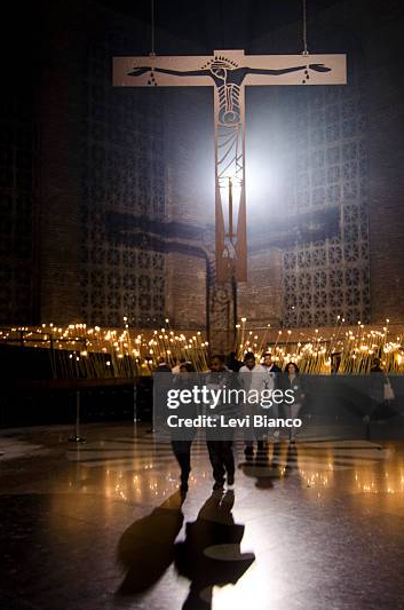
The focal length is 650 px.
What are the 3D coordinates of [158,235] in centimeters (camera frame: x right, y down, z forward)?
(-119, -192, 1768)

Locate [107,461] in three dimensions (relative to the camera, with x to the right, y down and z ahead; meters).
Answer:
(-1.17, 1.93, 8.00)

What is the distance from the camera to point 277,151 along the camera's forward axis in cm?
1804

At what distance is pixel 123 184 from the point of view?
672 inches

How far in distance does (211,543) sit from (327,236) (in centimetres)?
1319

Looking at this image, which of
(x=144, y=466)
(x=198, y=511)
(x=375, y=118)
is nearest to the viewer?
(x=198, y=511)

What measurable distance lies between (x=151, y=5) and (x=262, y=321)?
28.5 feet

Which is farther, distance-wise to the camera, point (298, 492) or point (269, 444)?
point (269, 444)

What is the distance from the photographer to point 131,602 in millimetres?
3449

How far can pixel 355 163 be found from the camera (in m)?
16.5

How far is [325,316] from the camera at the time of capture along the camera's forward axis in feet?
54.8

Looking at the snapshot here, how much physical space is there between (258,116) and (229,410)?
13.8 metres

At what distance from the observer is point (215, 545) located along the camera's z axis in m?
4.47

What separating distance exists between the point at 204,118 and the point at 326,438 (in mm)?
11848

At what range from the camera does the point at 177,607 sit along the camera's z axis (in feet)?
11.1

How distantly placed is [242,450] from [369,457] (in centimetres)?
176

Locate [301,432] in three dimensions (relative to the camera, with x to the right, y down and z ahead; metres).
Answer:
(1.67, 2.12, 10.83)

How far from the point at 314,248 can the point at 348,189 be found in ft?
5.84

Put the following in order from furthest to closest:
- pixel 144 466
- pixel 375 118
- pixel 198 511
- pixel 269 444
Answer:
1. pixel 375 118
2. pixel 269 444
3. pixel 144 466
4. pixel 198 511

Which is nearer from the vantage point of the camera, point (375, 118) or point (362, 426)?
point (362, 426)

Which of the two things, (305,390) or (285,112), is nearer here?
(305,390)

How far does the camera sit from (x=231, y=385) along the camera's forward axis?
6652 mm

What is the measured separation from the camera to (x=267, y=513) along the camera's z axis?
5369mm
